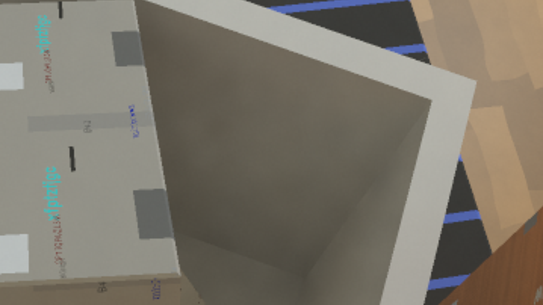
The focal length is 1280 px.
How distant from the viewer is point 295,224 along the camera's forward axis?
0.502 metres

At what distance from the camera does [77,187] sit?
30.9cm

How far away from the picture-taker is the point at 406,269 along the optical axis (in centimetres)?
37.2

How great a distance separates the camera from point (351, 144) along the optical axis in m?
0.435
